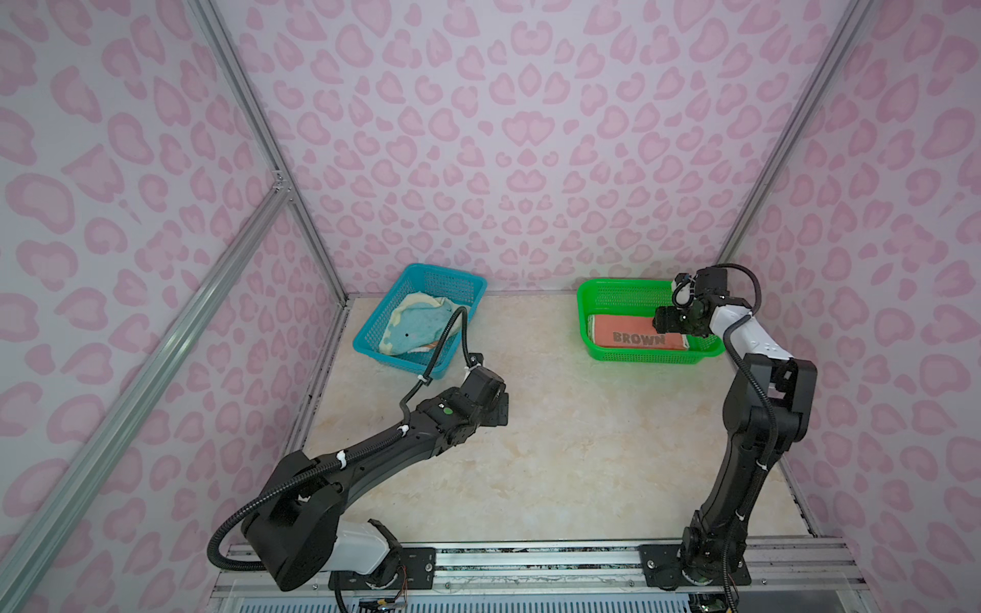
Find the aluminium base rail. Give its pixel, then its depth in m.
(827, 574), 0.739 m
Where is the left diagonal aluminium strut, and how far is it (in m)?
(157, 372), 0.581 m
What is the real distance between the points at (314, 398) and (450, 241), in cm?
57.1
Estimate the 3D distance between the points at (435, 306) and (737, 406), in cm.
81.0
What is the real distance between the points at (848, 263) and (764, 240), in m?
0.26
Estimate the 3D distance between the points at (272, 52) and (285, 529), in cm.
87.5
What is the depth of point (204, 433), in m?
0.72
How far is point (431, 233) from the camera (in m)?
1.10
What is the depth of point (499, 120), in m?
0.87
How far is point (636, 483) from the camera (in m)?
0.86
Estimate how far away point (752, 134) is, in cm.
88.7
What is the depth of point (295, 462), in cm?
45.2
